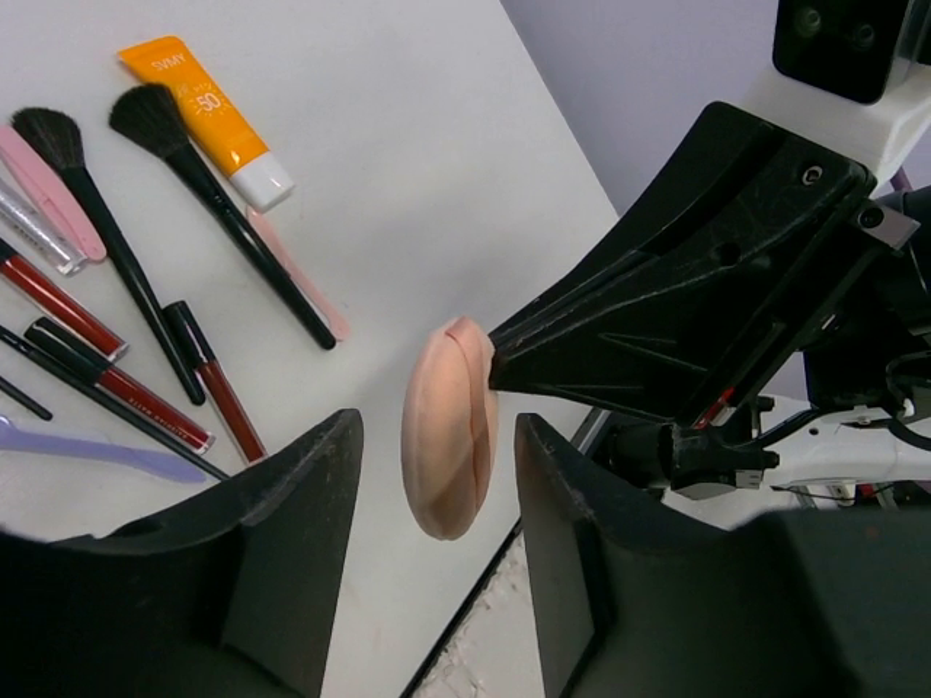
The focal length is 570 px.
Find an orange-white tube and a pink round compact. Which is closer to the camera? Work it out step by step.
Orange-white tube: at (218, 127), depth ≈ 34.7 cm
Pink round compact: at (451, 406), depth ≈ 14.2 cm
Comparison: 14.2 < 34.7
Closer to the camera: pink round compact
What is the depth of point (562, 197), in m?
0.61
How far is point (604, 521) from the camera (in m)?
0.08
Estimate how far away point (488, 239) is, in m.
0.51
